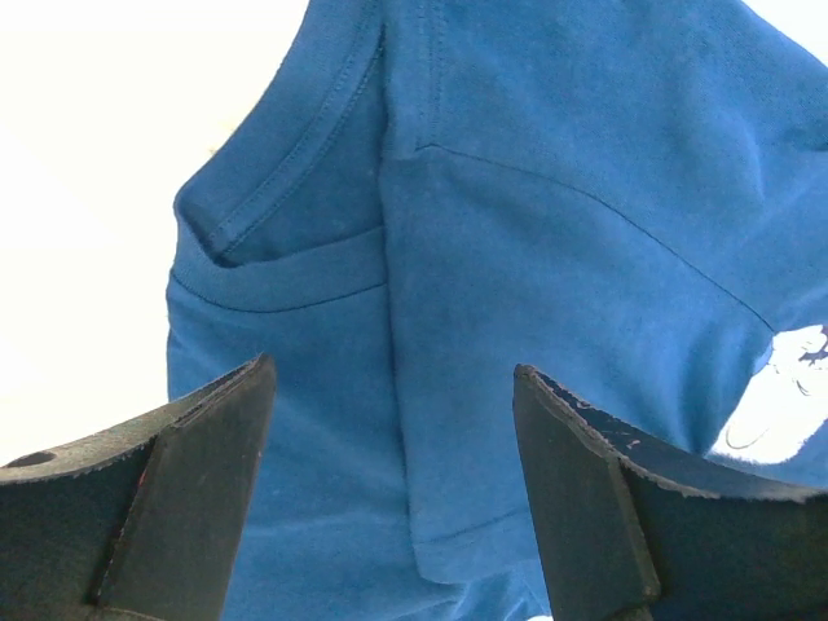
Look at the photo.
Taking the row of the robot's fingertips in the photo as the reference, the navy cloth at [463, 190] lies above it.
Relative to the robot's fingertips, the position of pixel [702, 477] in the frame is lower.
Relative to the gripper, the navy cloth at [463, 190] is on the right.
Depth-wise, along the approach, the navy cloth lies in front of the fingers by 7cm.
